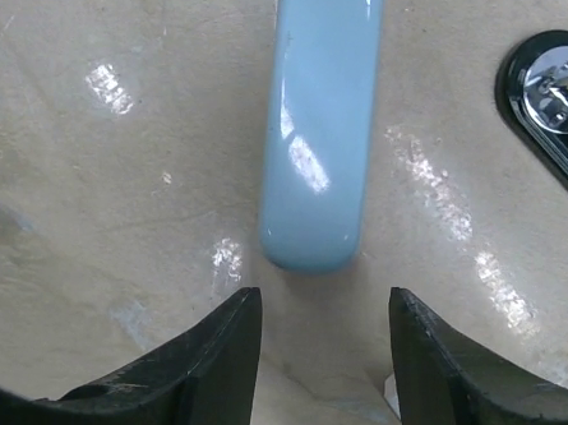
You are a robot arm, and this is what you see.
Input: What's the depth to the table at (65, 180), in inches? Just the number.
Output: 7.2
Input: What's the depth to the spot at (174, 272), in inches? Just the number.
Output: 7.3
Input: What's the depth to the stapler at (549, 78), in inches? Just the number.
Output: 6.3
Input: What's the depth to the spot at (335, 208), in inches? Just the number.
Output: 5.0
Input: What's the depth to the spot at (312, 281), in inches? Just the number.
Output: 7.1
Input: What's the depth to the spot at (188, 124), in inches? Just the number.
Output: 7.0
